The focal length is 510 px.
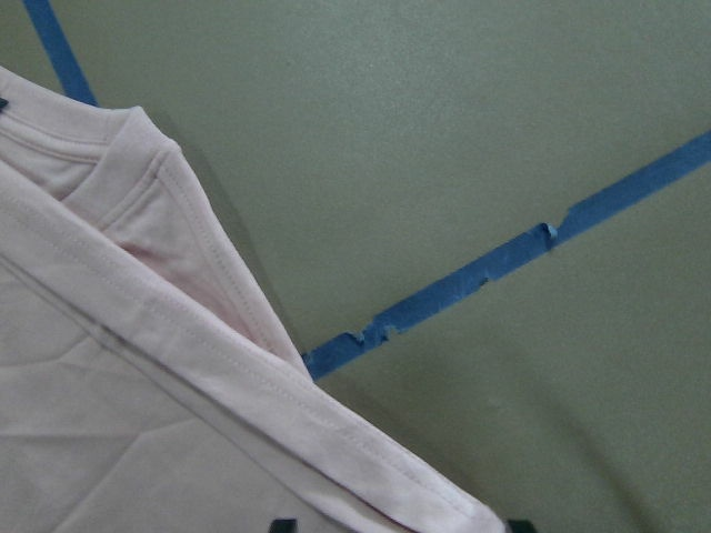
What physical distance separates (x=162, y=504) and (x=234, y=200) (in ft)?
0.358

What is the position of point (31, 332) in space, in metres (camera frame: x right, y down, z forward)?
(-0.119, 0.025, 0.187)

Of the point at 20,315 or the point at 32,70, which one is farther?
the point at 32,70

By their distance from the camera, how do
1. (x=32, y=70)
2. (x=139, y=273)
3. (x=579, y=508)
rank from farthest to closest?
(x=32, y=70) → (x=139, y=273) → (x=579, y=508)

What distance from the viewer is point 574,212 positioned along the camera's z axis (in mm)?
183

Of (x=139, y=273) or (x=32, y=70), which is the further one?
(x=32, y=70)

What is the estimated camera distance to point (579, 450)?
0.550 ft

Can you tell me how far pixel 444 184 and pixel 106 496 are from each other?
0.161 metres

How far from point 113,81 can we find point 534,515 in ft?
0.733

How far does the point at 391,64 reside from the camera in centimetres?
19.9

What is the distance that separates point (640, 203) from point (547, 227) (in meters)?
0.035

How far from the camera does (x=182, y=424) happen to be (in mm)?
177

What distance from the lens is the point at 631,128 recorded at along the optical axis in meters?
0.187

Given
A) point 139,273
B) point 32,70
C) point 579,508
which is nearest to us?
point 579,508

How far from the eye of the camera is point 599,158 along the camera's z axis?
18.6 centimetres

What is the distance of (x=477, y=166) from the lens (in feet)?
0.620

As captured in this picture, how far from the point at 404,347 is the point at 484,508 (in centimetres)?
5.7

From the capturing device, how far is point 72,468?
17.7 centimetres

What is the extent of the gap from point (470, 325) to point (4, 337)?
169 mm

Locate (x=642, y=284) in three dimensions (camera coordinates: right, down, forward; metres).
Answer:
(0.098, 0.007, 0.176)

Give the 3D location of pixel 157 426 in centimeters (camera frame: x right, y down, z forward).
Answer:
(-6.9, 5.6, 17.7)

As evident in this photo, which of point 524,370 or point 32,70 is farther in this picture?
point 32,70

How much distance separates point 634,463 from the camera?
16.6 centimetres
